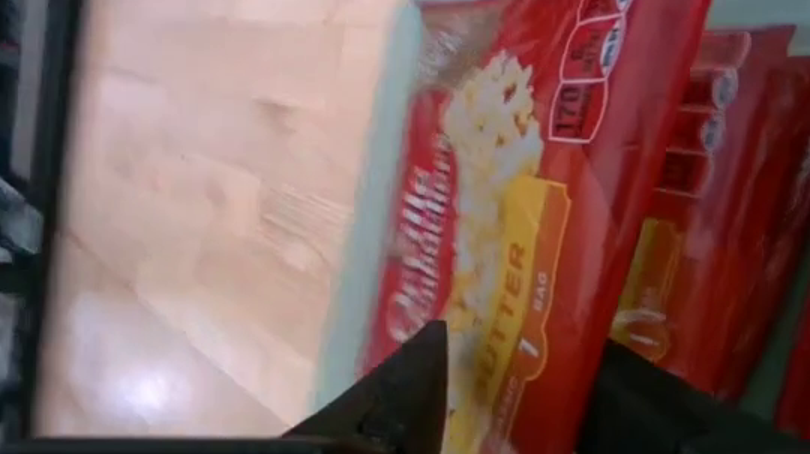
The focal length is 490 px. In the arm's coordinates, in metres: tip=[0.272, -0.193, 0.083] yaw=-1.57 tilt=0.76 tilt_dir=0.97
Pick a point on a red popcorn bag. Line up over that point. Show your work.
Red popcorn bag: pixel (525, 225)
Going straight down, the gripper lands at: (497, 339)
Offset right in the picture ~ 0.013 m
Offset up in the picture ~ 0.024 m
Picture right, in the arm's axes = (cos(yaw), sin(yaw)) = (cos(-1.57), sin(-1.57)) = (0.001, -1.000)
Picture up, in the arm's axes = (-sin(yaw), cos(yaw)) = (1.000, 0.001)
Move = offset right * picture right + offset up * picture up = 0.013 * (0.001, -1.000) + 0.024 * (1.000, 0.001) = (0.024, -0.013) m
Goal = tip + move = (0.272, -0.193) + (0.024, -0.013) = (0.296, -0.206) m
Distance to move = sqrt(0.024**2 + (-0.013)**2) = 0.027 m
Lined up to begin with (within 0.02 m)? 0.027 >= 0.02, so no
